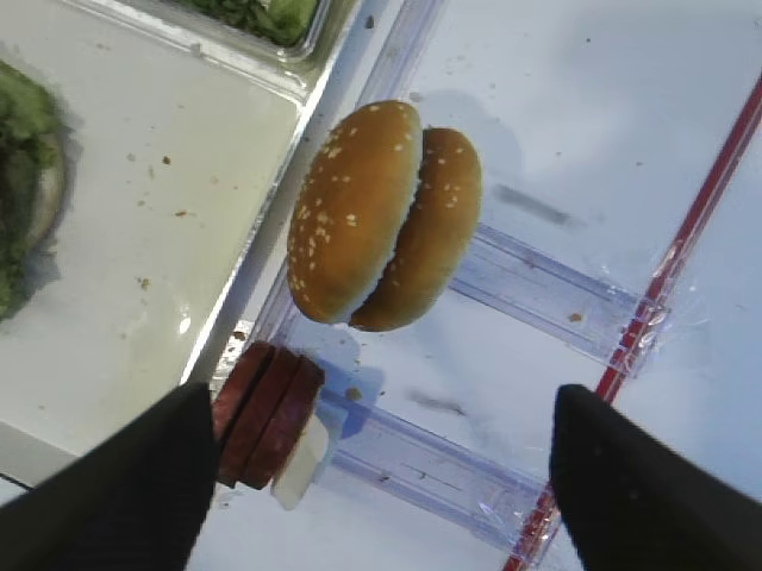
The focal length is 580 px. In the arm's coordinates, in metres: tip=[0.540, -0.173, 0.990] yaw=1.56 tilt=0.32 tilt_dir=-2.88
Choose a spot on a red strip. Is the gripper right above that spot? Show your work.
Red strip: pixel (628, 353)
Going straight down, the gripper lands at: (404, 333)
Gap right in the picture: about 0.110 m
Gap up in the picture: about -0.023 m
Picture right, in the arm's axes = (cos(yaw), sin(yaw)) = (cos(1.56), sin(1.56)) = (0.011, 1.000)
Picture up, in the arm's axes = (-sin(yaw), cos(yaw)) = (-1.000, 0.011)
Move = gap right * picture right + gap up * picture up = 0.110 * (0.011, 1.000) + (-0.023) * (-1.000, 0.011) = (0.024, 0.110) m
New position = tip + move = (0.540, -0.173) + (0.024, 0.110) = (0.564, -0.063) m
Distance to move = sqrt(0.024^2 + 0.110^2) = 0.113 m
Lined up (within 0.02 m)? 0.113 >= 0.02, so no
